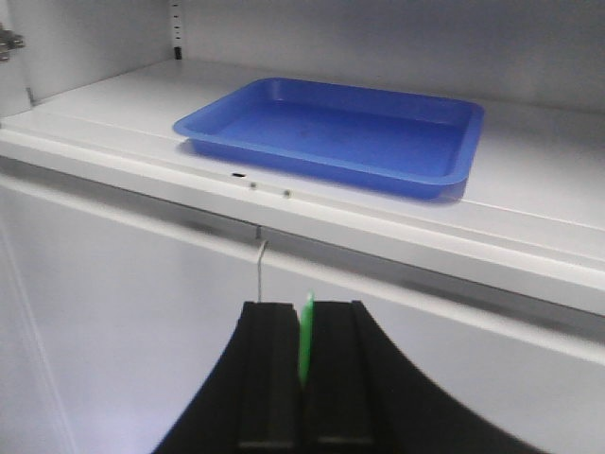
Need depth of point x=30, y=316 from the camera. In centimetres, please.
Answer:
72.0 centimetres
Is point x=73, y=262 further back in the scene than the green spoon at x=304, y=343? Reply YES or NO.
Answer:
YES
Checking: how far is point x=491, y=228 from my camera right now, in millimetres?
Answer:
410 millimetres
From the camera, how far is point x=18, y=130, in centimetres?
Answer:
60.2 centimetres
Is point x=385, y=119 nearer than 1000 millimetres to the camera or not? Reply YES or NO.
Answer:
YES
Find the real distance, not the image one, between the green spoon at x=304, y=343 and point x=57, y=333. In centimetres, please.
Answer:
73.5 centimetres
